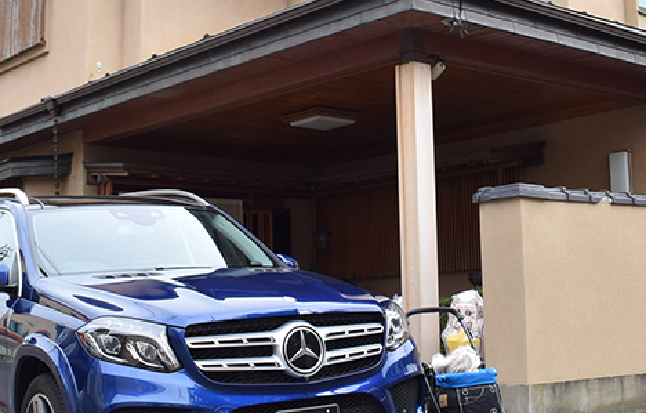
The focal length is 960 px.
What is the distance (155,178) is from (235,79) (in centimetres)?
382

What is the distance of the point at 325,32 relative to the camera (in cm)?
877

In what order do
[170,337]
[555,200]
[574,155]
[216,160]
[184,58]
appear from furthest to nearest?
1. [216,160]
2. [574,155]
3. [184,58]
4. [555,200]
5. [170,337]

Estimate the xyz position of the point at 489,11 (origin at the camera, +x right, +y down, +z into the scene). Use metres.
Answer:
(1.52, -1.78, 8.67)

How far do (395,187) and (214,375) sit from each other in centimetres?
953

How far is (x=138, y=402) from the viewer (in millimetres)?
4653

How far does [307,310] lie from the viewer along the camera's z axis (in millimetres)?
5088

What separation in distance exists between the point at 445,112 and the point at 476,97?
0.93 meters

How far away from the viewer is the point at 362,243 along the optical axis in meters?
14.9

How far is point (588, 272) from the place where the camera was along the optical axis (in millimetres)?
8015

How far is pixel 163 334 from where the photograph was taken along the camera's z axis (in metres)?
4.77

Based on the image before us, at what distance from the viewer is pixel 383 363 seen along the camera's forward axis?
5330mm

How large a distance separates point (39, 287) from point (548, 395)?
162 inches

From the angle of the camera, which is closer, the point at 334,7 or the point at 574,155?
the point at 334,7

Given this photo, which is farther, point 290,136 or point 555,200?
point 290,136

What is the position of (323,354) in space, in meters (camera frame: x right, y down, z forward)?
(0.01, 0.77, 5.05)

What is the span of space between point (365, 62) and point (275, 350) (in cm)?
466

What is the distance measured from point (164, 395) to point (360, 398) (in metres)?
1.07

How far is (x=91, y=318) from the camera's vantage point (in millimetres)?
4877

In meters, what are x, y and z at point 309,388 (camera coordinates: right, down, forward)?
(-0.07, 0.94, 4.98)

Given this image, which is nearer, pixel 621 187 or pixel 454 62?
pixel 454 62

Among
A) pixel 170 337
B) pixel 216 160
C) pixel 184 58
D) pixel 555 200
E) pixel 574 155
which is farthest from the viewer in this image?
pixel 216 160

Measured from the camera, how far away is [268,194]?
15.2m
